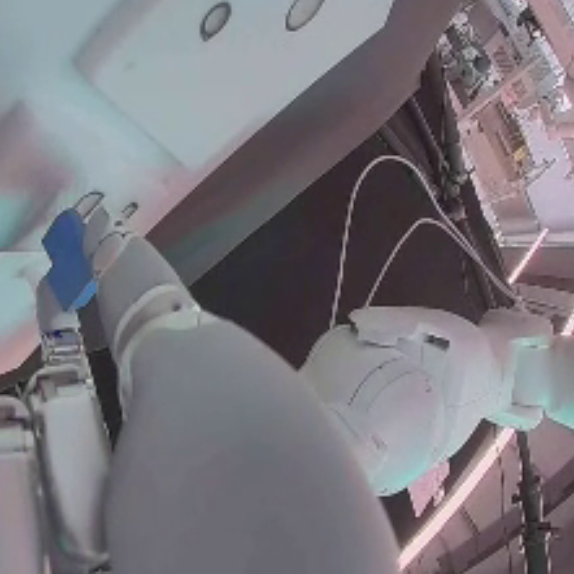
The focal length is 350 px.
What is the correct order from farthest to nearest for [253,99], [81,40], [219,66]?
1. [253,99]
2. [219,66]
3. [81,40]

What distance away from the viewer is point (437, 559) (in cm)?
287.3

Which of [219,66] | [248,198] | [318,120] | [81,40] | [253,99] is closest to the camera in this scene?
[81,40]

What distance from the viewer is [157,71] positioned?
0.108 meters

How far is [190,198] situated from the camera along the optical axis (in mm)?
271

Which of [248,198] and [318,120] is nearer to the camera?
[318,120]

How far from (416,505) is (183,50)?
137.7 cm

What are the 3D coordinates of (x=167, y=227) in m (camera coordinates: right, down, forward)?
(-0.097, -0.042, 0.283)

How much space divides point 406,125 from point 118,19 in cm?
75.0

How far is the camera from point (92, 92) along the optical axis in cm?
9.8

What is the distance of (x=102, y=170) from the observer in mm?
134

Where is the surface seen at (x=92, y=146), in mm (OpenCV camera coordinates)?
(-70, -46, 117)

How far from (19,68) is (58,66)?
0.041 ft

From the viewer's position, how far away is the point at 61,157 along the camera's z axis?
0.105 m

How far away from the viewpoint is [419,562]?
9.139ft

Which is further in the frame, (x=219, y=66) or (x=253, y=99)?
(x=253, y=99)

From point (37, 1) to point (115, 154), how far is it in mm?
78

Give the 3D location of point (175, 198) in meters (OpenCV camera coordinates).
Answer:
(-0.076, -0.052, 0.240)

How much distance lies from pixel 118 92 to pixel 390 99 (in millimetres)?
501

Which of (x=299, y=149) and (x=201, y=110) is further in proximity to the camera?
(x=299, y=149)

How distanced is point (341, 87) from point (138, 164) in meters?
0.213

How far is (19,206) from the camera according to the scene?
0.336 ft

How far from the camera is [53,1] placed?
2.48 inches
